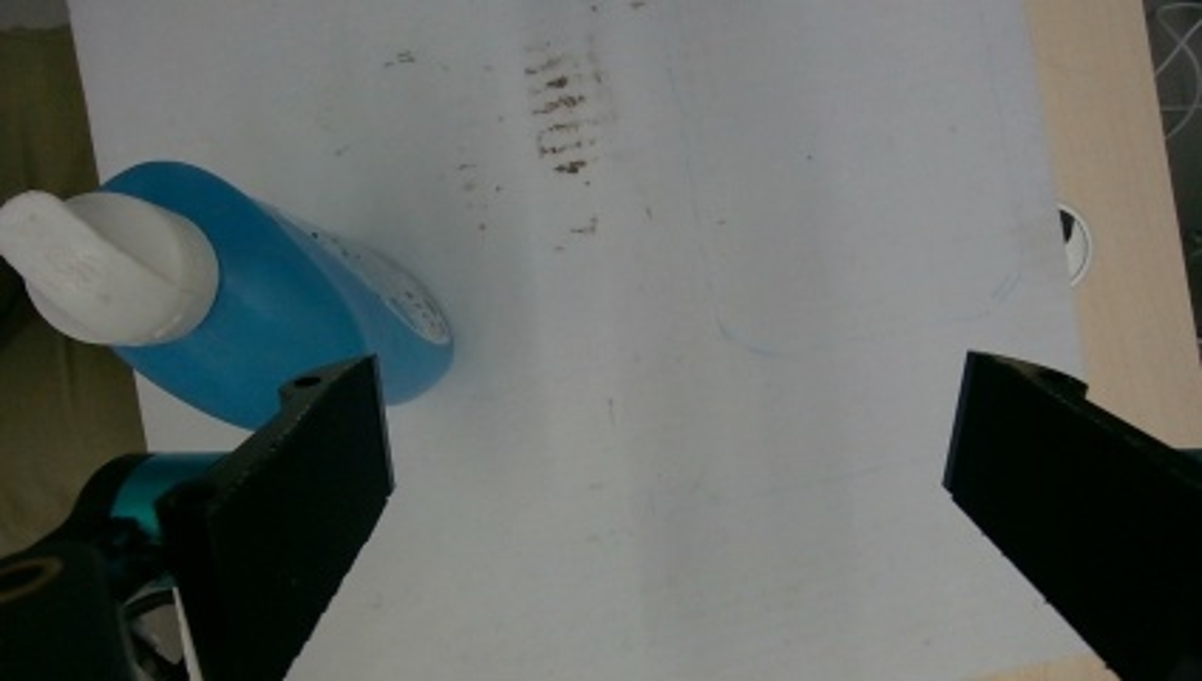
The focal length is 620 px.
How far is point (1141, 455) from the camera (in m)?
0.066
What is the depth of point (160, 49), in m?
0.315
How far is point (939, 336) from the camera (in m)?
0.338
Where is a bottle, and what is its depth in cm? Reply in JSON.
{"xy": [174, 273], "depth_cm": 13.1}
